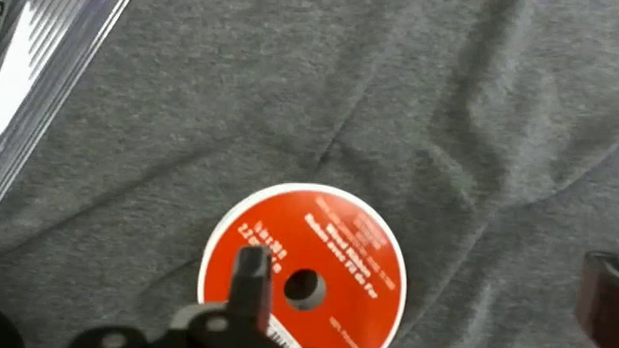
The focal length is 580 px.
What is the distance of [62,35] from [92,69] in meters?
0.021

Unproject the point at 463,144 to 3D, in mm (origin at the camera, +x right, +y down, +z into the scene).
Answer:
(80, -15, 302)

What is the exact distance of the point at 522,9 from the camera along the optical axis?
304mm

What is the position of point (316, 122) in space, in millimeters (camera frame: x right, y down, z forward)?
(4, -26, 297)

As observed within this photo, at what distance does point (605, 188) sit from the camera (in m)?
0.317

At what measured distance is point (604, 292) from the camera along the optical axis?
0.484 ft

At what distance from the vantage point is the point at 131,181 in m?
0.287

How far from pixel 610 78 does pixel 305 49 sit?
168 millimetres

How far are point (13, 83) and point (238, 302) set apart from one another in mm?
209

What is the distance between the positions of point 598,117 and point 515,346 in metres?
0.132

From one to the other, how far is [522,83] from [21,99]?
24.9 cm

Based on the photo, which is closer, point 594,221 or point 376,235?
point 376,235

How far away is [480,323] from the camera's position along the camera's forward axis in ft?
1.006

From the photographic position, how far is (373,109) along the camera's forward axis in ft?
0.985

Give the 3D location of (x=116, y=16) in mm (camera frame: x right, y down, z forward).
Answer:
(-92, -75, 285)

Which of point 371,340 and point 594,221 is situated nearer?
point 371,340

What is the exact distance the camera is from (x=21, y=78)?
27.9 cm

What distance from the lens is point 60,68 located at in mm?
282

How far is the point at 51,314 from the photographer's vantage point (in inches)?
11.20

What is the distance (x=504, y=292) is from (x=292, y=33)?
177mm

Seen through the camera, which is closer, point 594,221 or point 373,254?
point 373,254
